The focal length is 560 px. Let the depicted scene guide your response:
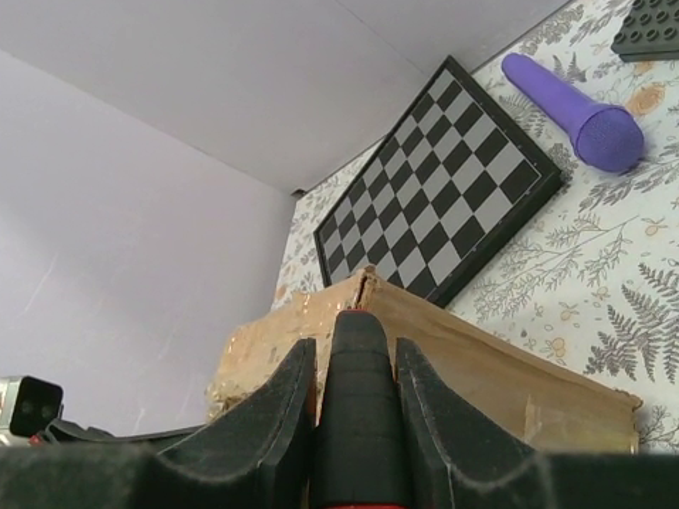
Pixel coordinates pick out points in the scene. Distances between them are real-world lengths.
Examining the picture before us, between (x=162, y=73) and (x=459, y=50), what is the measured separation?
43.6cm

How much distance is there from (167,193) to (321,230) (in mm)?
282

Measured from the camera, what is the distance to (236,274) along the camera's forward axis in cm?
95.8

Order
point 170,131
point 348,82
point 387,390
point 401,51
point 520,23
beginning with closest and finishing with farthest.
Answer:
1. point 387,390
2. point 520,23
3. point 401,51
4. point 348,82
5. point 170,131

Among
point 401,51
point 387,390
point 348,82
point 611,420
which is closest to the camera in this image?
point 387,390

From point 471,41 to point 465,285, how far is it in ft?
1.098

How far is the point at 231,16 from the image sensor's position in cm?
73.3

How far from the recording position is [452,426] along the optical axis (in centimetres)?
8.7

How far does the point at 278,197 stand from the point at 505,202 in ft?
2.016

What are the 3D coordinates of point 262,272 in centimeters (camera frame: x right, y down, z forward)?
(-13.4, 3.3, 98.8)

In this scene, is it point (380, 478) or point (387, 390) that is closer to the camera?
point (380, 478)

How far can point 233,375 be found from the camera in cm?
34.2

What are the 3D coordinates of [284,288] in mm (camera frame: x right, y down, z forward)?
(-90, 57, 918)

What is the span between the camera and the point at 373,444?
99 mm

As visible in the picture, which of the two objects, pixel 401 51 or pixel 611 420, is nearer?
pixel 611 420

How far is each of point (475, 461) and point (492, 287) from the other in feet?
1.494

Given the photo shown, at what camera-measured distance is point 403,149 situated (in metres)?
0.718

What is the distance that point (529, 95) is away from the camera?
0.543 metres

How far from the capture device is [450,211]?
1.895 feet

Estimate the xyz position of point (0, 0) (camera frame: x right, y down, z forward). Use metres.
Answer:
(-0.454, -0.340, 0.780)

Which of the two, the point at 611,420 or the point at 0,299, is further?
the point at 0,299

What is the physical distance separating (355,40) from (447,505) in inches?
28.79

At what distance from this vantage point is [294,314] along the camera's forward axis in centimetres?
30.6
